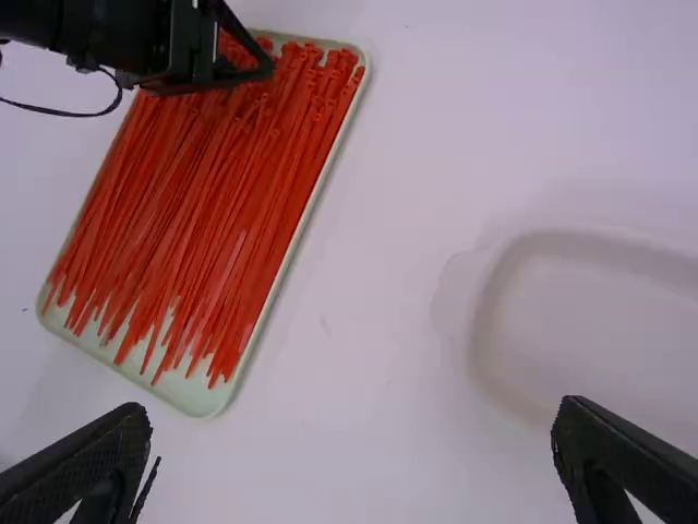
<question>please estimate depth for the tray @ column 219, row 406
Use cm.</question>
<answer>About 36.9 centimeters.</answer>
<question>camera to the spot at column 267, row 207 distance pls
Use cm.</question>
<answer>Approximately 39.7 centimeters.</answer>
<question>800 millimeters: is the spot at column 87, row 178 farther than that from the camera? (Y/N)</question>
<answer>N</answer>
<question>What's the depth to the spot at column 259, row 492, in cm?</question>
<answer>About 34.8 centimeters from the camera.</answer>
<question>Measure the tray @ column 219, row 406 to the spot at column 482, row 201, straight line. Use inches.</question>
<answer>Best guess: 11.1 inches.</answer>
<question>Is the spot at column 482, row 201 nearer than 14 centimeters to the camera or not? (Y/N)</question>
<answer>N</answer>
